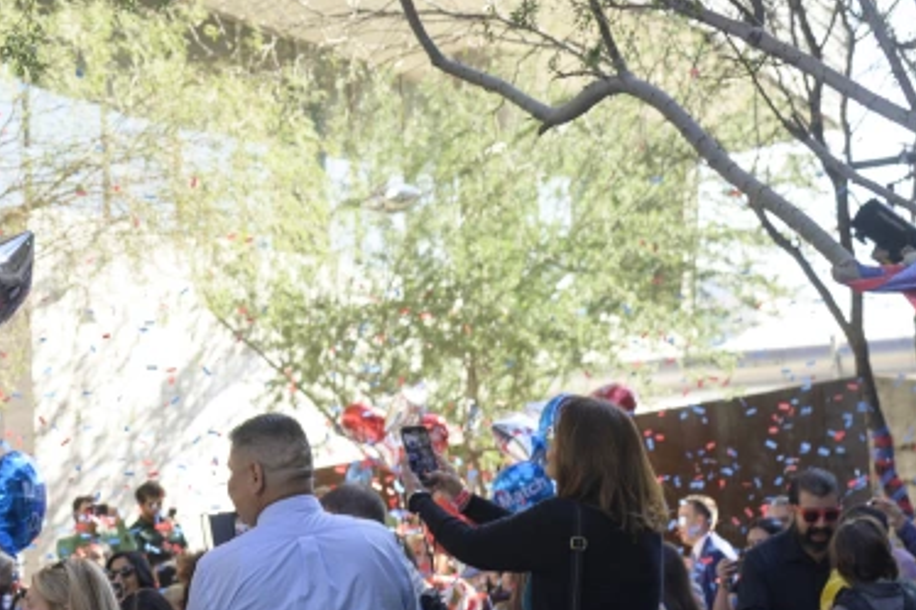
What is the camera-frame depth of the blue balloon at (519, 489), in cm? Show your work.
Edges: (493, 500), (548, 475)
Physical size across the line of sight ≈ 24.7 cm
Apparent size = sqrt((548 - 493)^2 + (500 - 475)^2) = 60 px
Focal length ≈ 1960 px
Distance = focal length * physical size / apparent size = 1960 * 24.7 / 60 = 806.9 cm
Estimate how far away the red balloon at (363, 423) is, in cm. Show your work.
Edges: (340, 424), (386, 424)
Physical size across the line of sight ≈ 25.4 cm
Apparent size = 386 - 340 = 46 px
Distance = focal length * physical size / apparent size = 1960 * 25.4 / 46 = 1082.3 cm
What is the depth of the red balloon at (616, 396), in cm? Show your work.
Edges: (591, 391), (635, 412)
Physical size across the line of sight ≈ 25.7 cm
Apparent size = sqrt((635 - 591)^2 + (412 - 391)^2) = 49 px
Distance = focal length * physical size / apparent size = 1960 * 25.7 / 49 = 1028.0 cm
